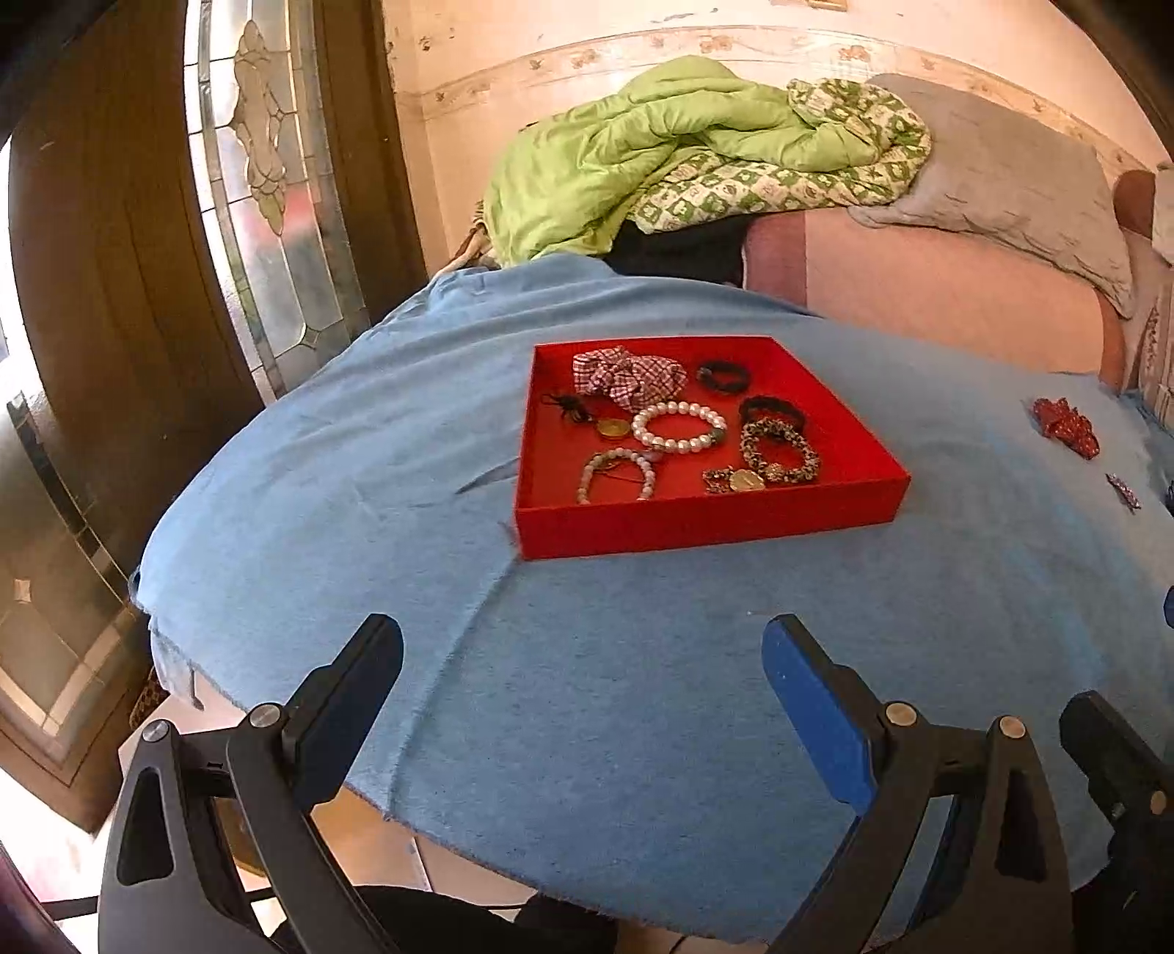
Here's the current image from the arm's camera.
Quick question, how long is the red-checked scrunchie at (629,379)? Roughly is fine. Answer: 0.09 m
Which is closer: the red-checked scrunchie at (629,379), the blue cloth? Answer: the blue cloth
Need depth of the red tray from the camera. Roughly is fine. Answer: 0.22 m
